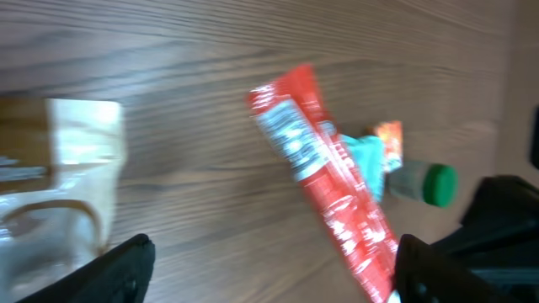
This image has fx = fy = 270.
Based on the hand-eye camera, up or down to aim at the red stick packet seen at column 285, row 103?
up
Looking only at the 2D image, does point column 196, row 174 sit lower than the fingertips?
no
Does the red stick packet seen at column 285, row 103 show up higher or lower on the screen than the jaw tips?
higher
